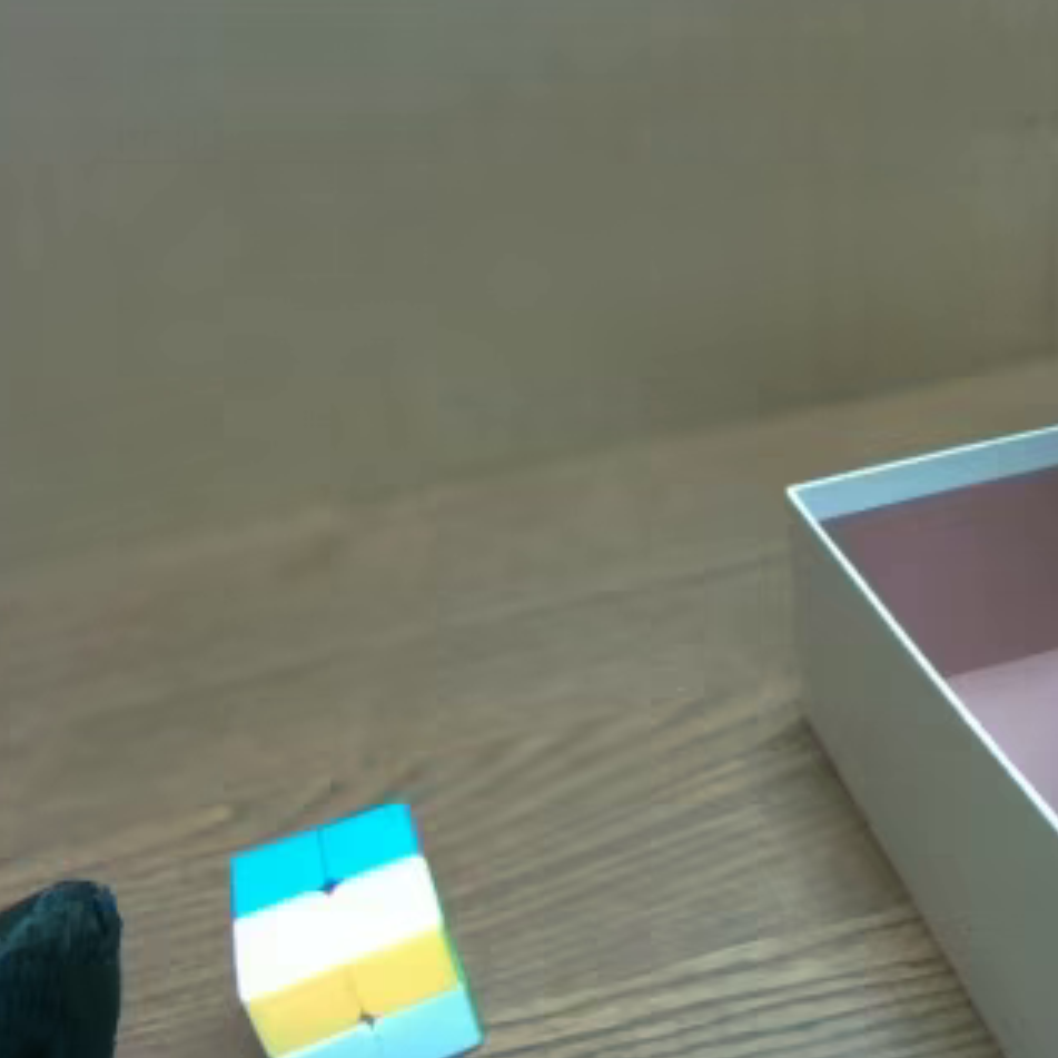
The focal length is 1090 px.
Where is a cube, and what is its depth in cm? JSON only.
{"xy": [352, 979], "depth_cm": 26.0}
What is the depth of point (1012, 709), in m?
0.376
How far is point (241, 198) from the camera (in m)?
0.528
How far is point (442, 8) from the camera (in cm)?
50.7
